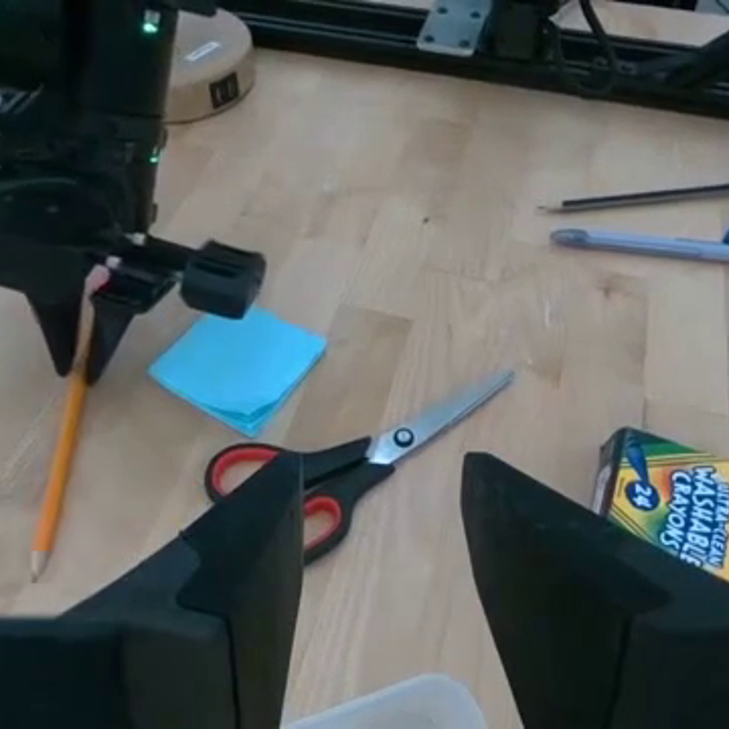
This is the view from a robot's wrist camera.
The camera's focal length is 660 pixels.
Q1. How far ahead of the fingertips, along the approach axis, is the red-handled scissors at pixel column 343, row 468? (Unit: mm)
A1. 210 mm.

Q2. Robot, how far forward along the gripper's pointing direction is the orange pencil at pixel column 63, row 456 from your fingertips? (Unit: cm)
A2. 22.0 cm.

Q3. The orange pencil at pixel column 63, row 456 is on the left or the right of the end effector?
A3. Left.

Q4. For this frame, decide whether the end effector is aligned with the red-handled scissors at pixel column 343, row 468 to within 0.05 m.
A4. No.

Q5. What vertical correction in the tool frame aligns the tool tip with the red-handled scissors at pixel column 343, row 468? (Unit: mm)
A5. 111 mm down.

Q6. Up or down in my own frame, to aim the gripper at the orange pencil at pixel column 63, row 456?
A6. Down.

